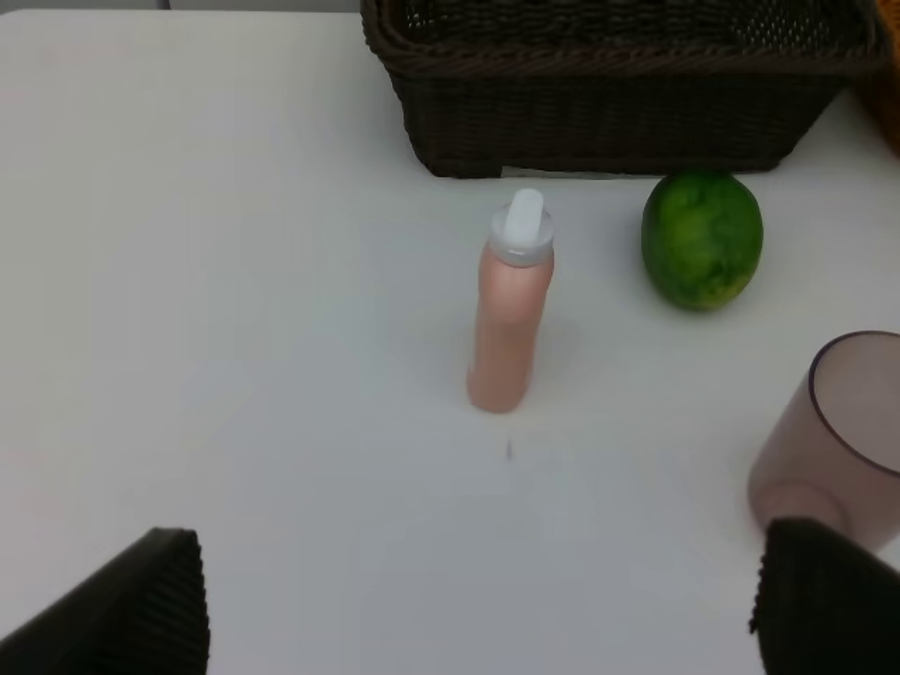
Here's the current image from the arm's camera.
In camera coordinates, the dark basket at (619, 85) has a depth of 47.1 cm.
Taken left-right from the claw, the green fruit at (702, 239) is located 12.5 cm to the right.
The lateral move that lines the hand up with the dark basket at (619, 85) is 8.8 cm to the right.
The pink bottle at (509, 310) lies roughly 24.8 cm from the fingertips.
